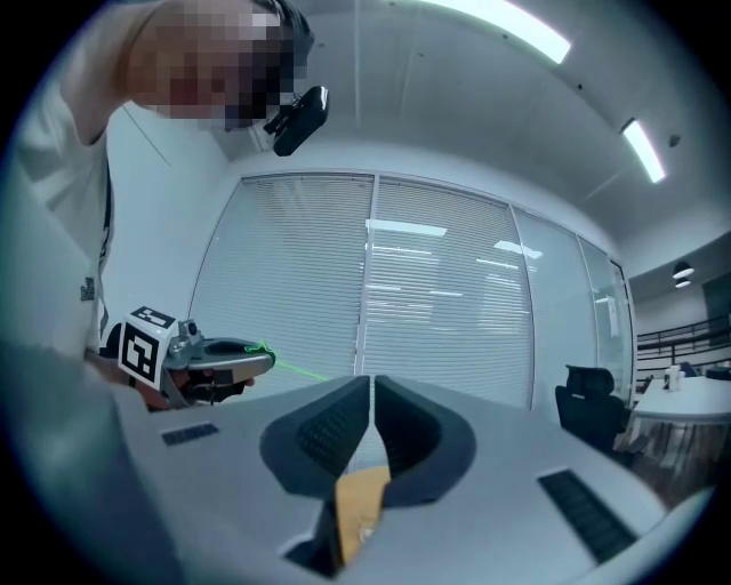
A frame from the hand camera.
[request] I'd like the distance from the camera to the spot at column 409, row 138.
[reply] 1.24 metres
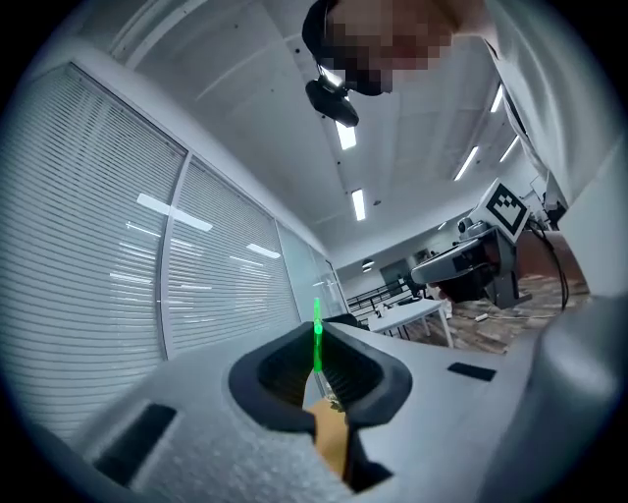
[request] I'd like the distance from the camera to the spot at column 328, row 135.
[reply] 2.19 metres
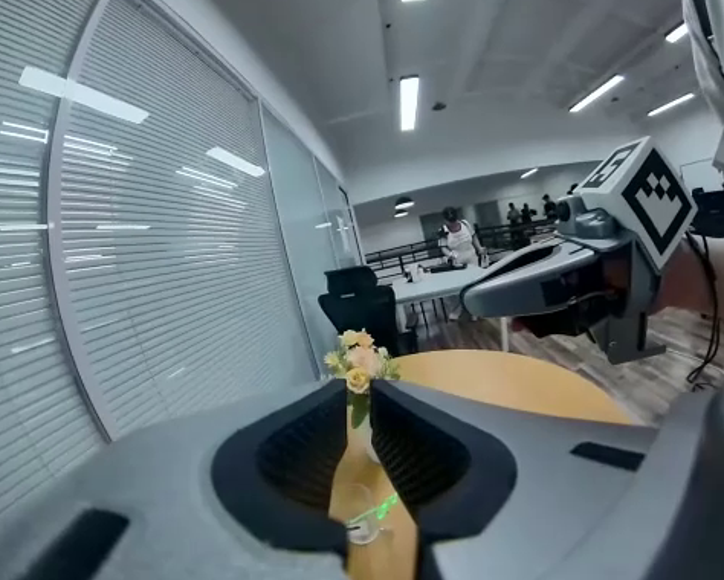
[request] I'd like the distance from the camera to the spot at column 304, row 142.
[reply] 1.99 metres
